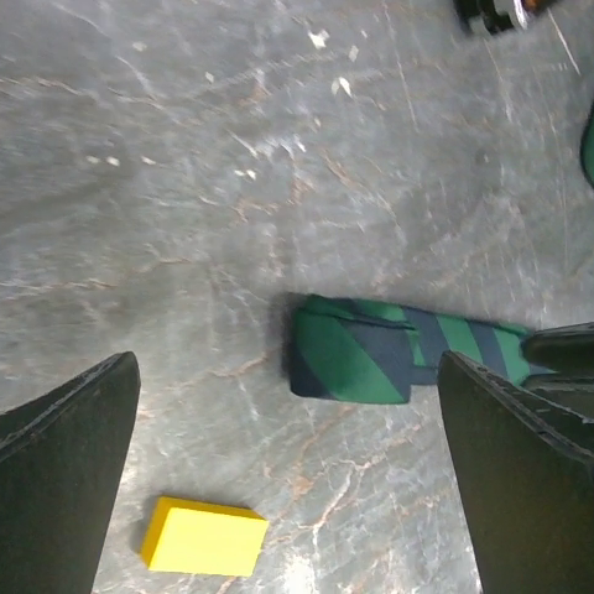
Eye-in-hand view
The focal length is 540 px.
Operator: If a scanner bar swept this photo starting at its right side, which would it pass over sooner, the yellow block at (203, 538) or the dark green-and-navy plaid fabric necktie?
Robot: the dark green-and-navy plaid fabric necktie
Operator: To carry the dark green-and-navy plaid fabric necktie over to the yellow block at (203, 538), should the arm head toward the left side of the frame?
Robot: yes
